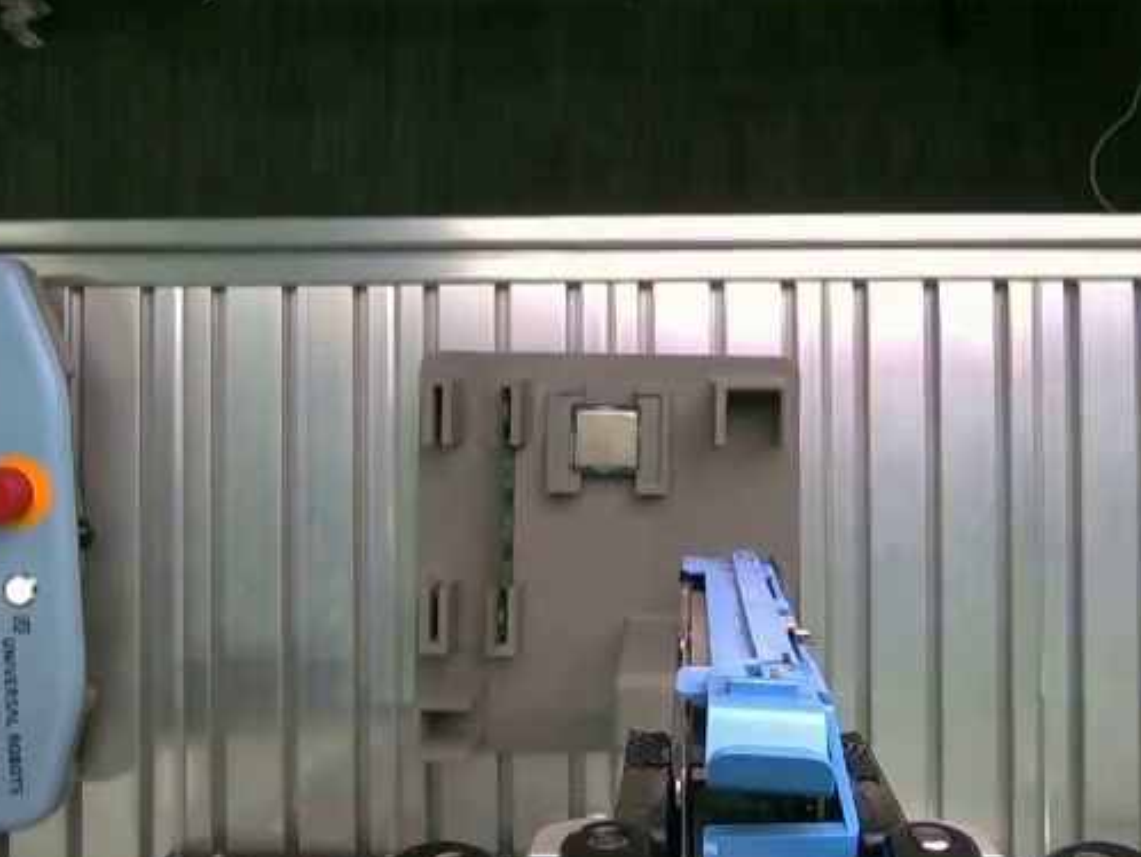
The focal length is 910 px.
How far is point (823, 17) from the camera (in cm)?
132.6
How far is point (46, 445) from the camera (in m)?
0.455
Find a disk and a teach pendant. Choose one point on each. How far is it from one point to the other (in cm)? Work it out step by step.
Disk: at (743, 711), depth ≈ 12.7 cm
Teach pendant: at (12, 562), depth ≈ 45.4 cm
Offset in the image plane ≈ 35.6 cm
Depth offset = 45.4 - 12.7 = 32.7 cm
Total distance = sqrt(offset in the image plane^2 + depth offset^2) = sqrt(35.6^2 + 32.7^2) = 48.3 cm
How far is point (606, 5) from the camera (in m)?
1.321
